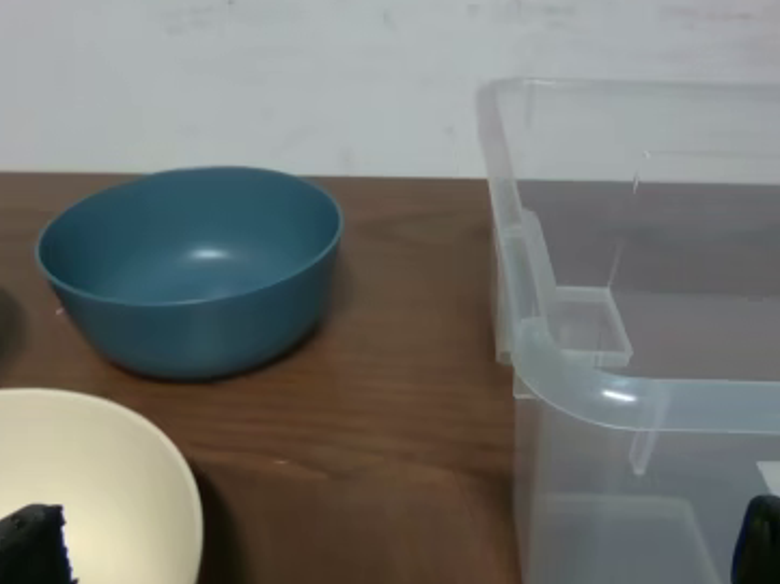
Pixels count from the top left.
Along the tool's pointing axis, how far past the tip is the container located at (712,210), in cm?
Around 31.8 centimetres
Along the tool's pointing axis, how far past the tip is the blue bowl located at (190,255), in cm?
Around 36.0 centimetres
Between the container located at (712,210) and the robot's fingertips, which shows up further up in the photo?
The container located at (712,210)
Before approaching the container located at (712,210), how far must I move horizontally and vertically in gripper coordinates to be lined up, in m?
0.190 metres right, then 0.065 metres down
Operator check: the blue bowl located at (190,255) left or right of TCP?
Left
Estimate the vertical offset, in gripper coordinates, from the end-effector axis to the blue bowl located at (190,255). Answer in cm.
11.3 centimetres down
